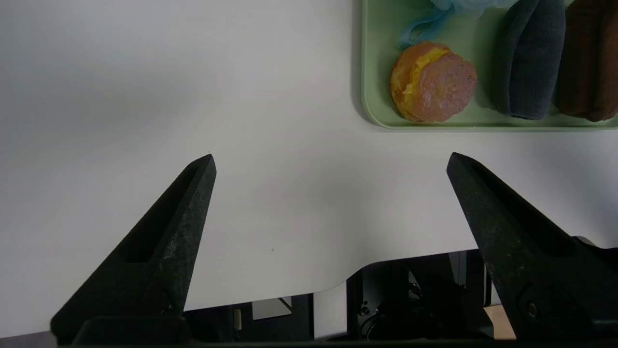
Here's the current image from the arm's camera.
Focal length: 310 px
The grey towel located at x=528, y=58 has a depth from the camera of 30 centimeters.
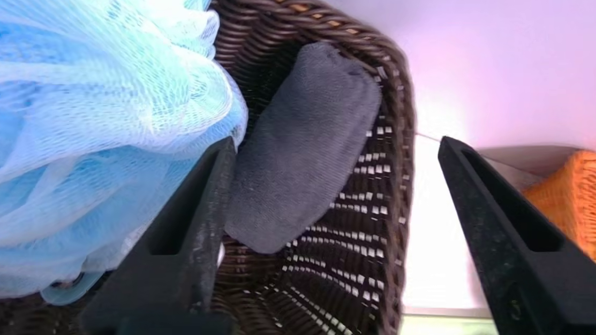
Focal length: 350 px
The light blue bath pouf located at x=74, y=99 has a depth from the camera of 10 centimeters.
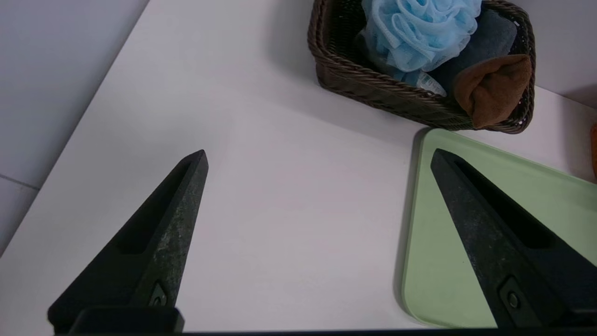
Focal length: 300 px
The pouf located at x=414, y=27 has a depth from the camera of 34 centimeters.
